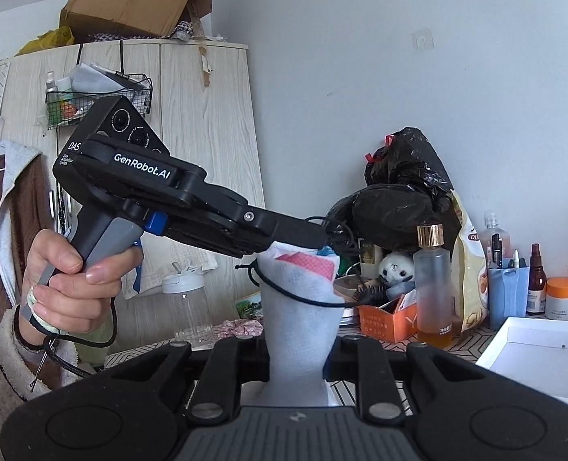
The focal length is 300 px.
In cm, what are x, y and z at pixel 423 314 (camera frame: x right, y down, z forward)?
(20.5, 12.2, 40.2)

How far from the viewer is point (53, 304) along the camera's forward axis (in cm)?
15.3

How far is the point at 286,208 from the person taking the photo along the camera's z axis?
1098 mm

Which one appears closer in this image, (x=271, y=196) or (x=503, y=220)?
(x=503, y=220)

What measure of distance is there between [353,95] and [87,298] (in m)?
0.789

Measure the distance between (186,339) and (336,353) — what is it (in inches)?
19.59

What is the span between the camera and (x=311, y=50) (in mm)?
871

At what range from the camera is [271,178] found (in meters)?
1.163

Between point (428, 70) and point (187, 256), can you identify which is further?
point (187, 256)

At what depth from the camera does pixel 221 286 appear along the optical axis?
1.056 metres

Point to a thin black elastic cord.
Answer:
[314,302]

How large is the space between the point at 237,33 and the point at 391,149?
1.178 m

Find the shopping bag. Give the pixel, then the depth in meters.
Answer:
[299, 316], 0.092 meters

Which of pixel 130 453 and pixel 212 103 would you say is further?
pixel 212 103

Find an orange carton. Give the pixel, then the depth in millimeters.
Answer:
(384, 320), 449 millimeters

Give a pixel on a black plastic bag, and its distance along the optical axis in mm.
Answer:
[400, 190], 517 mm

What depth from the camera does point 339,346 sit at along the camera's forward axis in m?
0.098

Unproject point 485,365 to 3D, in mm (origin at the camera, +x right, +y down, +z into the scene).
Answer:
(238, 156, 273)

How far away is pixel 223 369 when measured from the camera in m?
0.073

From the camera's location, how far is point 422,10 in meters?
0.517

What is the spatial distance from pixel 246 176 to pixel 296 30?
597 mm
